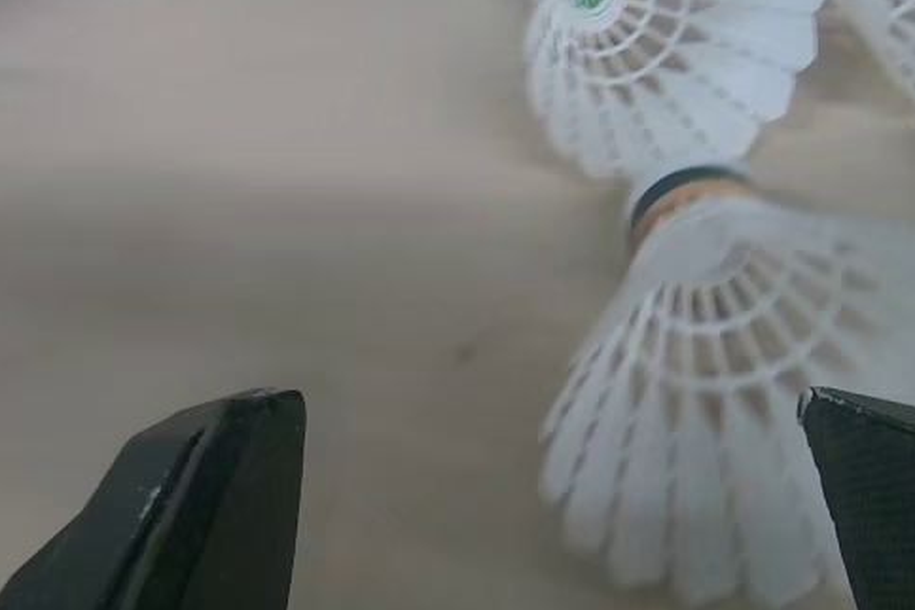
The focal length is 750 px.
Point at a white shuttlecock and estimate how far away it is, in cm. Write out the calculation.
Location: (673, 36)
Endpoints: (529, 31), (815, 31)
Span in the image = 815 - 529 = 286 px
Real span: about 6.9 cm
Distance = focal length * real span / span in the image = 750 * 6.9 / 286 = 18.1 cm
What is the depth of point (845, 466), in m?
0.090
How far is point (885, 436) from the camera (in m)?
0.081
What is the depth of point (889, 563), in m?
0.080
